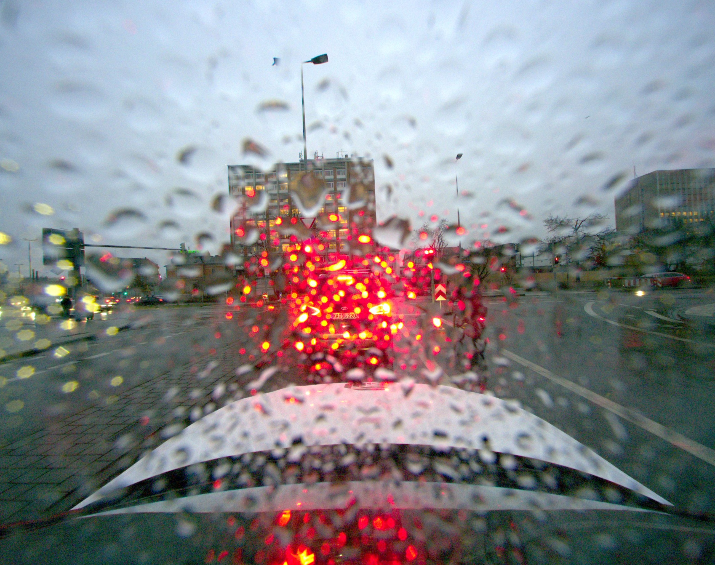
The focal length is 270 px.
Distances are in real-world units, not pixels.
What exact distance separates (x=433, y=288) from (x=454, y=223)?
472 cm

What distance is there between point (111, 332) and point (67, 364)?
6.30 m

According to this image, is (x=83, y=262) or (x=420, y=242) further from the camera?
(x=83, y=262)

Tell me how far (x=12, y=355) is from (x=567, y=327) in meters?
15.6

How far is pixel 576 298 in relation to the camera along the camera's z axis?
15843 millimetres

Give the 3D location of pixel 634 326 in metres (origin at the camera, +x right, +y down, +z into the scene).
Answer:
(8.15, 1.34, 8.03)

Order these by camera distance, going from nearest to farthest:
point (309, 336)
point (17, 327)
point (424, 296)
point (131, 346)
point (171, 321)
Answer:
point (309, 336)
point (131, 346)
point (424, 296)
point (17, 327)
point (171, 321)

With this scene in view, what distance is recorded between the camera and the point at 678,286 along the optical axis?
2238cm

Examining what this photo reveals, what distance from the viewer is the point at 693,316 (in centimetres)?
877

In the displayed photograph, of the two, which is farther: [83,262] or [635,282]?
[635,282]

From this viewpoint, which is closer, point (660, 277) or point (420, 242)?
point (420, 242)

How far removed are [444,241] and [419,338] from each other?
237 inches

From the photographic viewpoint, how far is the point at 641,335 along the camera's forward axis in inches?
268

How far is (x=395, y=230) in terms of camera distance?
15.7 m

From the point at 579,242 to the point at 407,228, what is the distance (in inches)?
1773

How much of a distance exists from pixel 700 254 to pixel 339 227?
6400cm

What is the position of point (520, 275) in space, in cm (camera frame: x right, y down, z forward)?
(3192, -110, 5412)

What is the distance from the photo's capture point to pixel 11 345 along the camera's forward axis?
28.9 ft

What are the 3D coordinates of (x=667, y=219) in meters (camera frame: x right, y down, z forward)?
(52.51, -10.39, 45.98)

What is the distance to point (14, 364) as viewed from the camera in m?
6.34

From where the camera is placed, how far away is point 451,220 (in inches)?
594

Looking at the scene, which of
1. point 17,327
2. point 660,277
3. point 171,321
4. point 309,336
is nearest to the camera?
point 309,336

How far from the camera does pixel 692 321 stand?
27.5 feet
